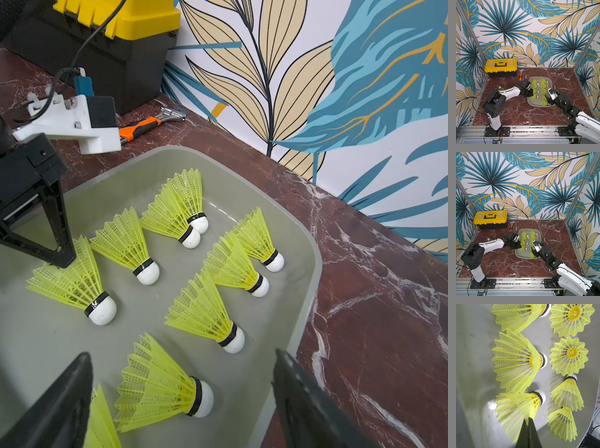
Question: How far away from the viewer does the spot at pixel x=68, y=291 sit?
a. 8 in b. 2 in c. 4 in
Answer: a

Question: which of the spot at pixel x=444, y=424 and the spot at pixel x=387, y=86 does the camera see from farther away
a. the spot at pixel x=444, y=424 b. the spot at pixel x=387, y=86
Answer: b

Question: closer one? the orange-handled wrench seen at x=141, y=125 / the yellow-lidded black toolbox seen at x=123, y=23
a. the yellow-lidded black toolbox b. the orange-handled wrench
Answer: a

Question: What's the distance to the shuttlecock seen at x=163, y=383 from the camera position?
a. 4 in b. 7 in c. 15 in
Answer: b

Question: Which of these two is further from the camera: the spot at pixel x=414, y=395, the spot at pixel x=352, y=41?
a. the spot at pixel x=414, y=395 b. the spot at pixel x=352, y=41
Answer: b

